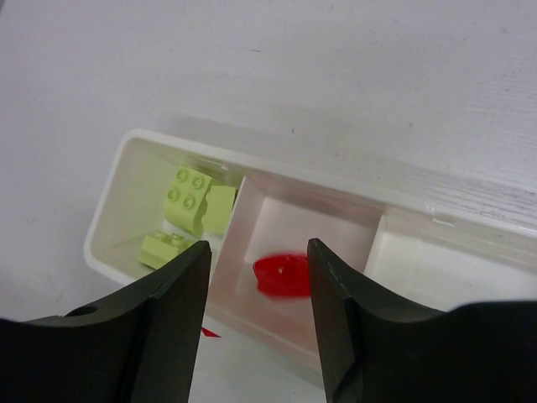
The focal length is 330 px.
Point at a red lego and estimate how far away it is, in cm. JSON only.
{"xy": [282, 275], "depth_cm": 21.3}
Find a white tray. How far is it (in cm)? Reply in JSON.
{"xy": [127, 201], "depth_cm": 23.5}
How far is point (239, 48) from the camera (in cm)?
27.7
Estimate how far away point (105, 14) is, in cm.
34.8
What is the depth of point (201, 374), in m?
0.242
